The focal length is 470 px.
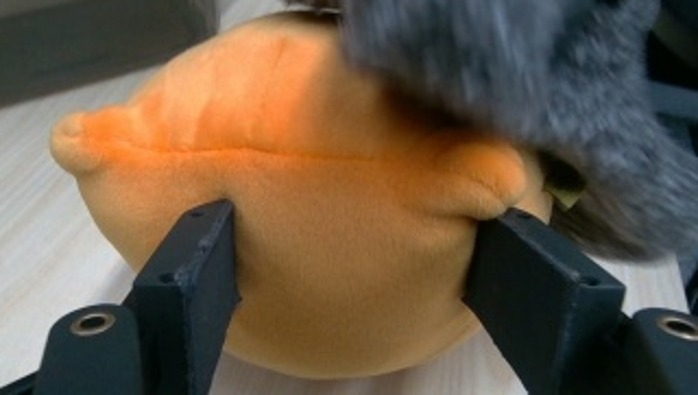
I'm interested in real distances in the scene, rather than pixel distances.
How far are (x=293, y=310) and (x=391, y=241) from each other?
0.080 ft

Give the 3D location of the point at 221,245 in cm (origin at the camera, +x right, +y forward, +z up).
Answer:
(-2.2, 8.0, -0.8)

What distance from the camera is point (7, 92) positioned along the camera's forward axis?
26.1cm

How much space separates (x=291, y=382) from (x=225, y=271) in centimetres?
9.8

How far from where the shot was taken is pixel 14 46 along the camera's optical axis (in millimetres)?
246

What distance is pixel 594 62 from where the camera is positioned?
0.10 meters

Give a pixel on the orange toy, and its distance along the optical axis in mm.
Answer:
(319, 228), 88 mm

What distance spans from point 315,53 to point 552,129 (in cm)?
4.9

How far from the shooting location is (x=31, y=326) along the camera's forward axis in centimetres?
17.3

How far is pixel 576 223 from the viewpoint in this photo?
10.9 centimetres

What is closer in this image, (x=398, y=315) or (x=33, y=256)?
(x=398, y=315)

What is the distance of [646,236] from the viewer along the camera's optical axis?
0.367 feet

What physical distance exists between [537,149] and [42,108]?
28.1 cm

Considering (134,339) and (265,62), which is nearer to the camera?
(134,339)

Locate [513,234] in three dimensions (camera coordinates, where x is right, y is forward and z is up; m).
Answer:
(0.028, 0.082, -0.006)

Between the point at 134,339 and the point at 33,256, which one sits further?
the point at 33,256

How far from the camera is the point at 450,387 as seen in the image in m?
0.17

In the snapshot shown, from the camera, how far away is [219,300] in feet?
0.26
